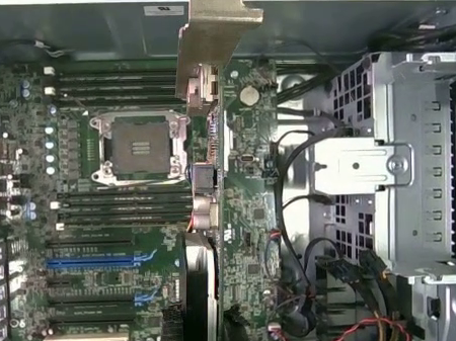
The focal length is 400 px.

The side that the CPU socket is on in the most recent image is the left.
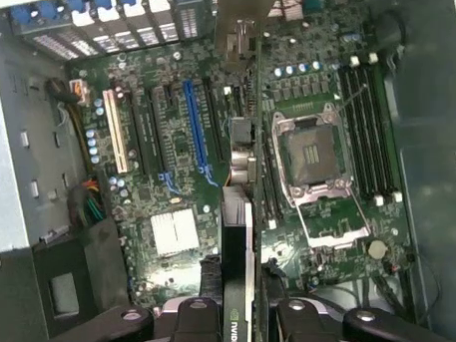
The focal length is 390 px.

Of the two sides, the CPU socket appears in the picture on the right.
